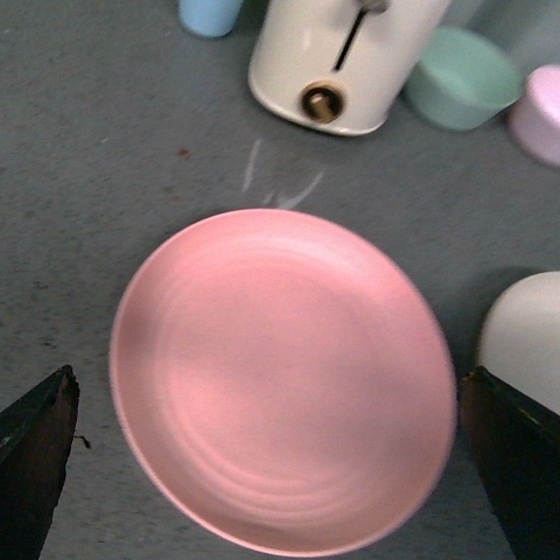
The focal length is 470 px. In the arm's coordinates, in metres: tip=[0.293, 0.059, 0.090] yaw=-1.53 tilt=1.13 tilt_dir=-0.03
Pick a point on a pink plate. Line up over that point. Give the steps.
Pink plate: pixel (281, 370)
Where the gripper would land: (182, 512)
Error right in the picture ≈ 0.064 m
Error up in the picture ≈ 0.094 m
Picture right, in the arm's axes = (cos(yaw), sin(yaw)) = (cos(-1.53), sin(-1.53)) = (0.041, -0.999)
Picture up, in the arm's axes = (-sin(yaw), cos(yaw)) = (0.999, 0.041)
Move = error right · picture right + error up · picture up = 0.064 · (0.041, -0.999) + 0.094 · (0.999, 0.041) = (0.097, -0.060) m
Goal = tip + move = (0.293, 0.059) + (0.097, -0.060) = (0.390, -0.001) m
Length of the move = √(0.097² + (-0.060)²) = 0.114 m
Lined up before the move (within 0.02 m)? 0.114 ≥ 0.02, so no
